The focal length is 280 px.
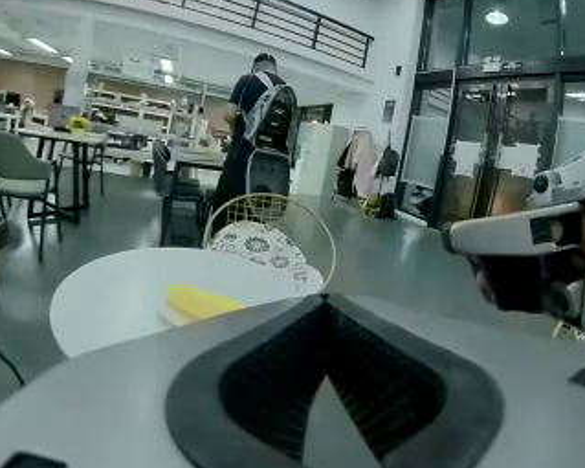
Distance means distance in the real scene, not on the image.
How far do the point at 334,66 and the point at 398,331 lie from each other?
5.60 meters

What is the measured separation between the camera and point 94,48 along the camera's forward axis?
138.73 inches

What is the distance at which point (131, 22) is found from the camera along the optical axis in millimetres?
3173

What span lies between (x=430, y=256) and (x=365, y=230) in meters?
0.99

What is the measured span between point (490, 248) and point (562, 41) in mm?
4648

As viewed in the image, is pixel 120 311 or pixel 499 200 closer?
pixel 120 311

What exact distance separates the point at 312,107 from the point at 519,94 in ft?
14.28

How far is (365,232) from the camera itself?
375.3 cm

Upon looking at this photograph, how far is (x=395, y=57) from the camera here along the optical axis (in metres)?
4.44

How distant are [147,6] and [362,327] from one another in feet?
16.73

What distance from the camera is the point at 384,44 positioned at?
4645 millimetres

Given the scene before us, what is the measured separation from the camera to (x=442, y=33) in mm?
3796

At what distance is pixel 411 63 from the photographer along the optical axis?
4.23m

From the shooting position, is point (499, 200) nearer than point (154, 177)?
No

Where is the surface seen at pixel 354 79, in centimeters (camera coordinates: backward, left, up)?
(-491.3, -125.6, 310.1)

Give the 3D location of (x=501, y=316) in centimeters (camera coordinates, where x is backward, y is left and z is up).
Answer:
(-194.1, -165.4, -76.4)

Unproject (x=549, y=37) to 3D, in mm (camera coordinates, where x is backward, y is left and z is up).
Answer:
(-2230, -3600, 2505)

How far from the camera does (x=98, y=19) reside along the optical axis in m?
2.96

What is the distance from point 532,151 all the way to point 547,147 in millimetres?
213

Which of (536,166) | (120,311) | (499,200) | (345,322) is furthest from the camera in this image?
(499,200)

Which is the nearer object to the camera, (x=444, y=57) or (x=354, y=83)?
(x=444, y=57)

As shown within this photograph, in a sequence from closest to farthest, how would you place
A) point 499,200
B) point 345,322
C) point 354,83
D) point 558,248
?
point 345,322 → point 558,248 → point 499,200 → point 354,83

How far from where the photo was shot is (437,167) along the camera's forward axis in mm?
4253
